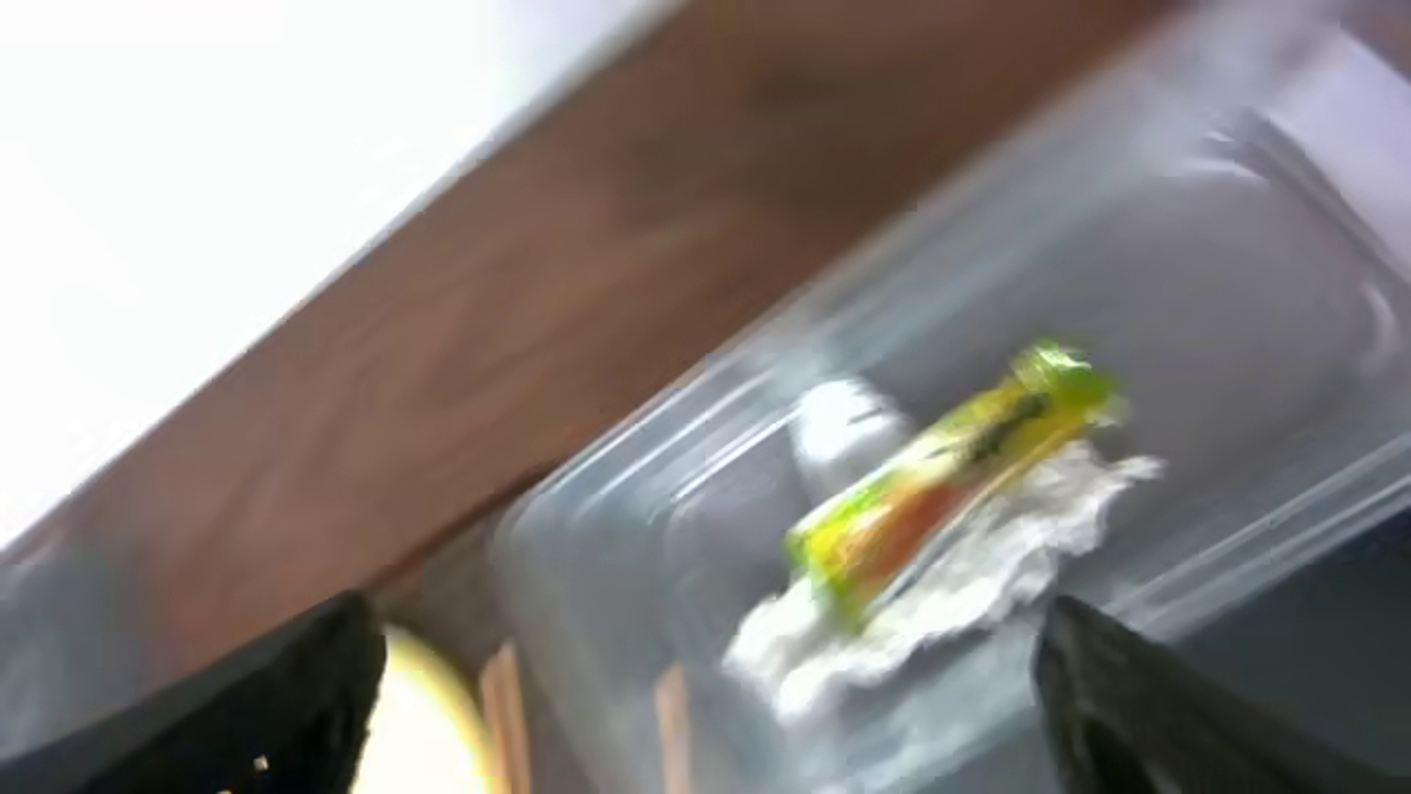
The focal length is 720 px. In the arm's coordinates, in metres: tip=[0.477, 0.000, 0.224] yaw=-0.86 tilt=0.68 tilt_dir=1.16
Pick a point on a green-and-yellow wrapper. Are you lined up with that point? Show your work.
Green-and-yellow wrapper: at (878, 528)
Spot straight below the gripper: (870, 566)
Error right in the image ≈ 0.005 m
Error up in the image ≈ 0.015 m
Image right, in the arm's axes = (cos(yaw), sin(yaw)) = (cos(-0.86), sin(-0.86)) = (0.652, -0.758)
Image up, in the arm's axes = (-sin(yaw), cos(yaw)) = (0.758, 0.652)
Move = error right × image right + error up × image up = 0.005 × (0.652, -0.758) + 0.015 × (0.758, 0.652) = (0.015, 0.006) m
Goal = tip + move = (0.477, 0.000) + (0.015, 0.006) = (0.492, 0.006) m
Length of the move = √(0.015² + 0.006²) = 0.016 m
Lined up (within 0.02 m)? 0.016 < 0.02, so yes
